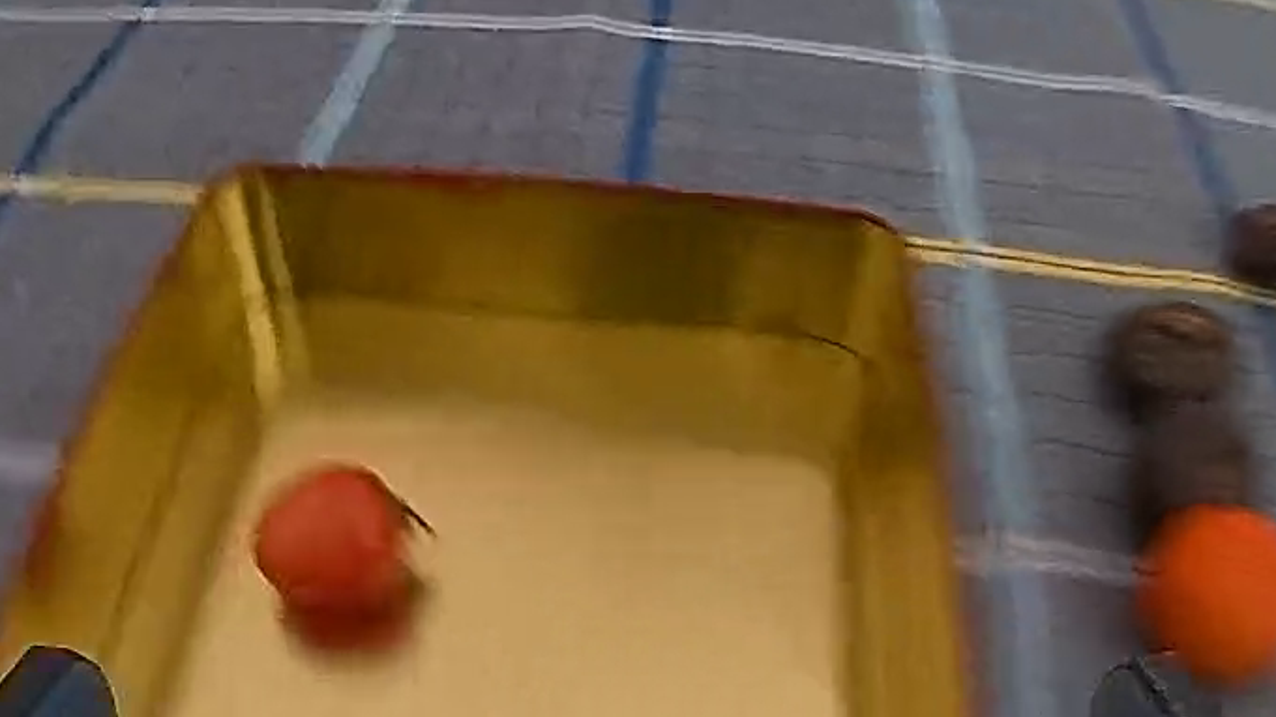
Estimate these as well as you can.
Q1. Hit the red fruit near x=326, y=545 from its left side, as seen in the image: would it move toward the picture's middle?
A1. yes

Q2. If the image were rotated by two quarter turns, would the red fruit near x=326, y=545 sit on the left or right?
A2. right

